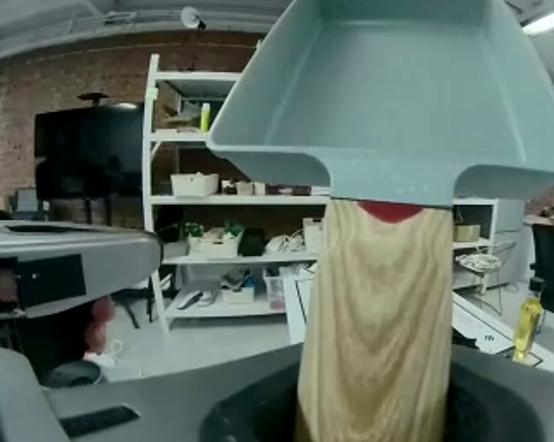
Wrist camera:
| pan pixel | (394,90) |
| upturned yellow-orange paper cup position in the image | No upturned yellow-orange paper cup in this image. |
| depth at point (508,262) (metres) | 2.11 |
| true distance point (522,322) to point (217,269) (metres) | 2.63 |
